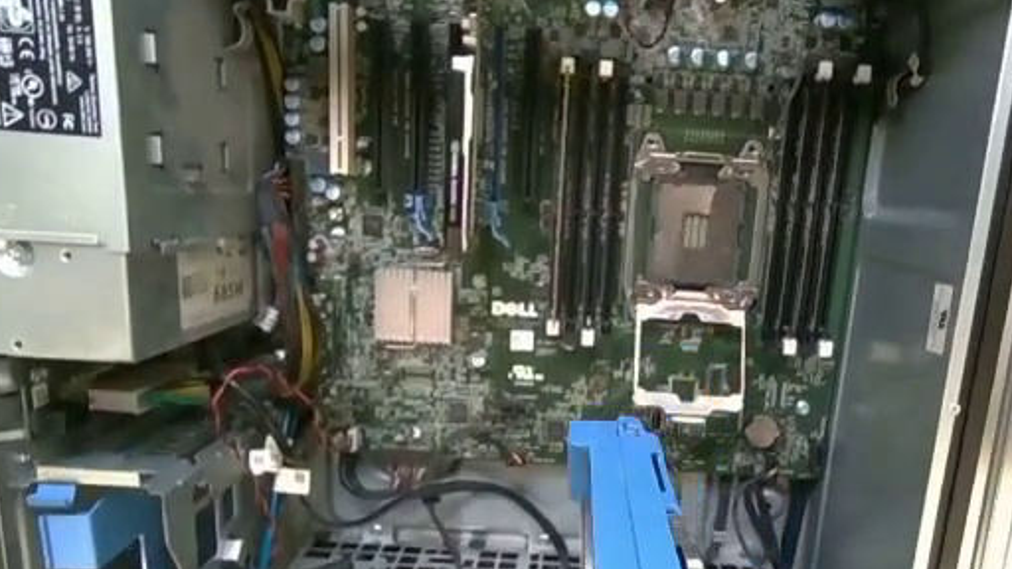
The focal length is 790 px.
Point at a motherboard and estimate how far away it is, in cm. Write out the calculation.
Pixel: (578, 143)
Edge pixels: (301, 196), (856, 196)
Size in the image = 856 - 301 = 555 px
True size ≈ 31.5 cm
Distance from the camera = focal length * true size / size in the image = 790 * 31.5 / 555 = 44.8 cm
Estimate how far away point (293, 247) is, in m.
0.386
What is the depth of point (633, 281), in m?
0.454
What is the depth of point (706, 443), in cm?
48.4
